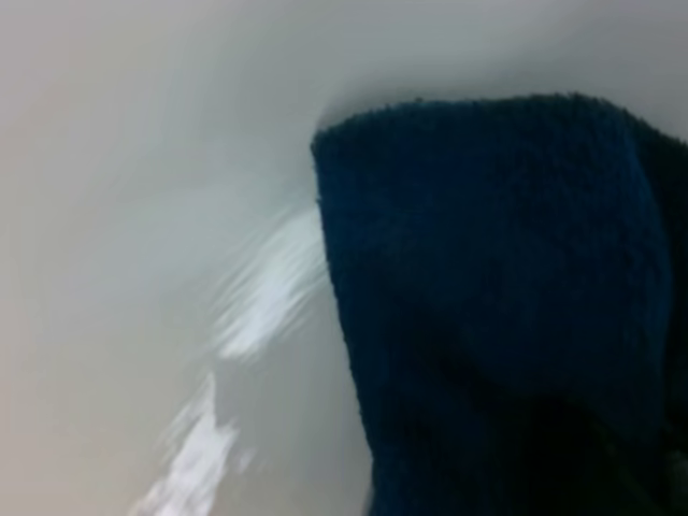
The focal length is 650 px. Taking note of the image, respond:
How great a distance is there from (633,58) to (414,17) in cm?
4.0

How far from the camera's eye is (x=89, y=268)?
11.3 centimetres

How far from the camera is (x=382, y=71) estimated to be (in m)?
0.112

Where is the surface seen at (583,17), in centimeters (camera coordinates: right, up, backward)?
(4.2, 4.3, -11.4)

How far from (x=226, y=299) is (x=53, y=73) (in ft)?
0.154

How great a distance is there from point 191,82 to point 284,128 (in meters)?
0.017

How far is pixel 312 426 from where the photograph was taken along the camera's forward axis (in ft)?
0.399

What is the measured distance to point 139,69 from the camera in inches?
4.29

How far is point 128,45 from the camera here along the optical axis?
10.8 cm

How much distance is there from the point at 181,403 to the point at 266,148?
0.158ft

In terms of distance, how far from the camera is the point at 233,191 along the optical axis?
11.3 cm

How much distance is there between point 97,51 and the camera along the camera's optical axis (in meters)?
0.108

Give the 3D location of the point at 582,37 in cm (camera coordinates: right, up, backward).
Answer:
(4.2, 3.9, -11.5)

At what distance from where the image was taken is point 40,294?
0.114 meters
